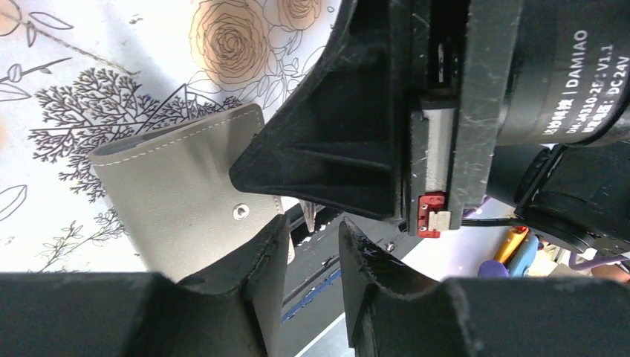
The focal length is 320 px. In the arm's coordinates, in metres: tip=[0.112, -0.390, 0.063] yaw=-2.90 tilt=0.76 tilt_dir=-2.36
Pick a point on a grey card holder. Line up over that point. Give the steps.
Grey card holder: at (189, 217)
Going straight down, the gripper lands at: (255, 179)
Gap right in the image ~ -0.043 m
Gap up in the image ~ 0.000 m
Image right, in the arm's axes = (cos(yaw), sin(yaw)) = (cos(-2.90), sin(-2.90)) = (-0.971, -0.239)
Image up, in the arm's axes = (-sin(yaw), cos(yaw)) = (0.239, -0.971)
Move = gap right * image right + gap up * image up = -0.043 * (-0.971, -0.239) + 0.000 * (0.239, -0.971) = (0.042, 0.010) m
Target = tip + move = (0.112, -0.390) + (0.042, 0.010) = (0.154, -0.380) m
Distance to move = sqrt(0.042**2 + 0.010**2) = 0.043 m
Already lined up (within 0.02 m)? 0.043 >= 0.02, so no
